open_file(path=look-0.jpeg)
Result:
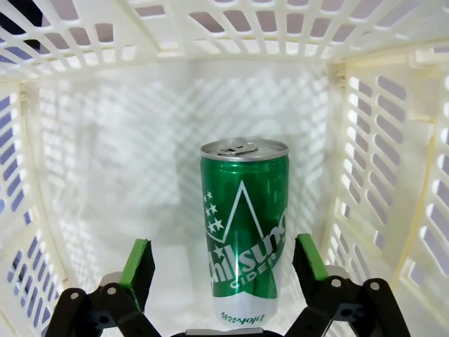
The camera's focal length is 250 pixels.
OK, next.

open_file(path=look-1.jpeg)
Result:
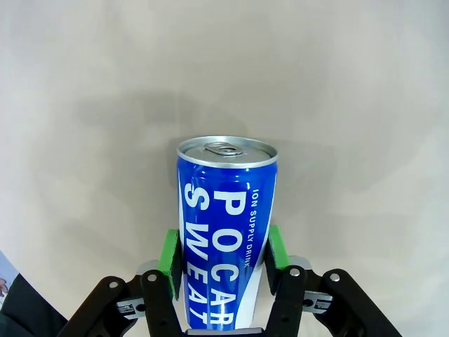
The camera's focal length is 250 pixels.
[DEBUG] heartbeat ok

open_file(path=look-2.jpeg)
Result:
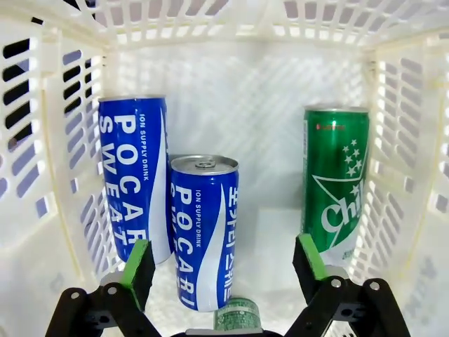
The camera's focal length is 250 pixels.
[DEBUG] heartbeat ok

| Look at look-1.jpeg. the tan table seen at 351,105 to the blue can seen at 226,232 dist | 0.101 meters. |
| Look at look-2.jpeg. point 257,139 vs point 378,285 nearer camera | Point 378,285. |
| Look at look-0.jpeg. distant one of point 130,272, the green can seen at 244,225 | The green can seen at 244,225. |
